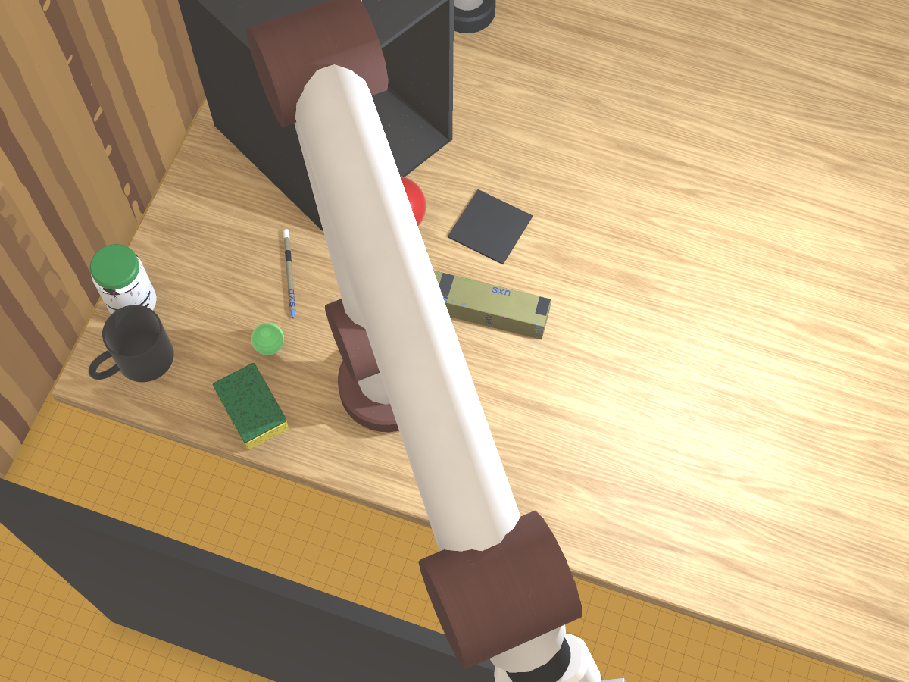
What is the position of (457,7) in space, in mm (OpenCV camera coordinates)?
(4, -507, 1881)

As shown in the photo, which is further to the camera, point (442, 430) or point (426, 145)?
point (426, 145)

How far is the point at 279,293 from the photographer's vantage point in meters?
1.71

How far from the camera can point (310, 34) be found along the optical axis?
1.15 m

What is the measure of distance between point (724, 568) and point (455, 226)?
1.955 ft

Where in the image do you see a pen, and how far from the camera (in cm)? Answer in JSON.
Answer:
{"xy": [289, 272], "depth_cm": 171.9}

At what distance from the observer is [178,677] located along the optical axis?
216.6cm

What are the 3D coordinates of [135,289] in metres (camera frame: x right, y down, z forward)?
(-0.419, -0.067, 1.622)

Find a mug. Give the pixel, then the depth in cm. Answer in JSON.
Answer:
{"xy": [134, 340], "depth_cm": 167.8}

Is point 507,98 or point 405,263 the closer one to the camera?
point 405,263

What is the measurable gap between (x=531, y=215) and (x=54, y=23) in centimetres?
85.4

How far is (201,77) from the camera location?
172.0 cm

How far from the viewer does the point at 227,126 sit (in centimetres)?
178.1

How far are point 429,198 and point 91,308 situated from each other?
974 millimetres

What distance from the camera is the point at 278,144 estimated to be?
165.0 cm

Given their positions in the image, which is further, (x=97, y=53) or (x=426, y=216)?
(x=97, y=53)

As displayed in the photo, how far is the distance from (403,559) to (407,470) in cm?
69.1

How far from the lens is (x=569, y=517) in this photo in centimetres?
158.2

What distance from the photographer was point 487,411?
5.388 ft
